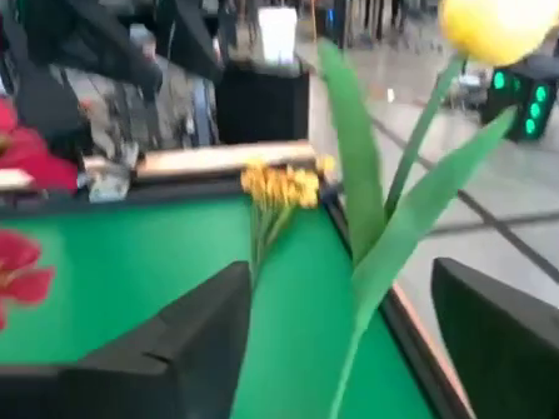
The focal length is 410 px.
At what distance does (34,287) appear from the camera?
12.7 cm

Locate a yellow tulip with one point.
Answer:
(495, 19)

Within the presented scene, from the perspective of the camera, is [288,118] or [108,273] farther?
[288,118]

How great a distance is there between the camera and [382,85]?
174.60 inches

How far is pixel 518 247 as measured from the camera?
2.00 meters

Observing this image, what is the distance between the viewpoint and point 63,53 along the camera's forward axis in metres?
0.23

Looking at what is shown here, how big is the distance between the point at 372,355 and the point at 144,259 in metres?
0.30

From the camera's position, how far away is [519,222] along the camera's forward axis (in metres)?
2.19

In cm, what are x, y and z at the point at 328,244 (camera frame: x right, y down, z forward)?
(6.4, 4.6, 52.5)

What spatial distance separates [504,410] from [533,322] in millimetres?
19

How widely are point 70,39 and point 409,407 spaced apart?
35.6 centimetres

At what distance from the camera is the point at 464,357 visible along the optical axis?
85mm

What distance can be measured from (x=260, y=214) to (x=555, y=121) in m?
3.94

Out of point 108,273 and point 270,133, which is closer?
point 108,273

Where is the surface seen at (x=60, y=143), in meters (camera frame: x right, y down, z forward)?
(-0.282, -0.085, 0.529)

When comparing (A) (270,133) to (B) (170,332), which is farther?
(A) (270,133)

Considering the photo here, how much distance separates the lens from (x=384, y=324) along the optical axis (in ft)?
1.33

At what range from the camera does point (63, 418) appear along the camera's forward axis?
3.5 centimetres
